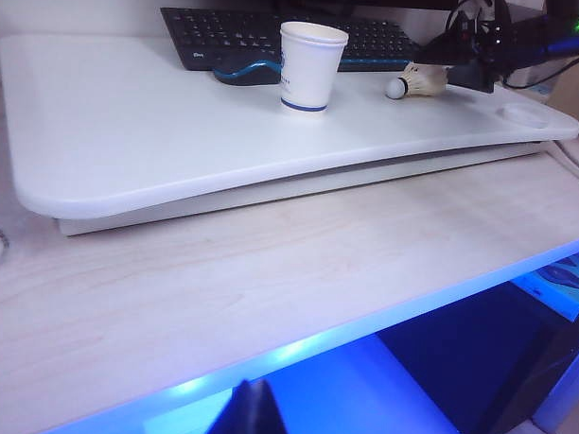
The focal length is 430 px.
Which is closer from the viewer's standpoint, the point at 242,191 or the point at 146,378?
the point at 146,378

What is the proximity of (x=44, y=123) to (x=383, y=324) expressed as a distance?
0.345 m

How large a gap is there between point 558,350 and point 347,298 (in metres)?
0.786

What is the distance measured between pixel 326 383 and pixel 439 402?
0.299 metres

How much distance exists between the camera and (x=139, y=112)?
44.4 centimetres

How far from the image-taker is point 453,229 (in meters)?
0.457

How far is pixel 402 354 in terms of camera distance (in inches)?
46.19

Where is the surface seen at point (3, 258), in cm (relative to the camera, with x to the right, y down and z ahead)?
(-21.4, 3.1, 32.7)

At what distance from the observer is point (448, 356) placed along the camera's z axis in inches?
41.05

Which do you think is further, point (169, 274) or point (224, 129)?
point (224, 129)

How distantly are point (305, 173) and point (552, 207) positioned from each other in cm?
32.8

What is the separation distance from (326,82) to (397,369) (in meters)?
0.886

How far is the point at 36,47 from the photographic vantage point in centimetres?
57.0

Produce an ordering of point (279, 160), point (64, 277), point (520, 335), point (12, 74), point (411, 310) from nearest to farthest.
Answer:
1. point (64, 277)
2. point (411, 310)
3. point (279, 160)
4. point (12, 74)
5. point (520, 335)

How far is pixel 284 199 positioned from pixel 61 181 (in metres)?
0.211

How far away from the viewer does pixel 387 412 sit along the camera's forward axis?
1.021 m

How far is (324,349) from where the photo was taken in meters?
0.318

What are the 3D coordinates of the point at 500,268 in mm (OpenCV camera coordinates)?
(204, 49, 412)

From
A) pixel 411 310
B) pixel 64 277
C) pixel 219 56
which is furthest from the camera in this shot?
pixel 219 56

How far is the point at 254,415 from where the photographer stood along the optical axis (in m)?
0.091

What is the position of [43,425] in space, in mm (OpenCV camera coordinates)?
(-130, 110, 230)

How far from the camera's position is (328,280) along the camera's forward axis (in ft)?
1.176
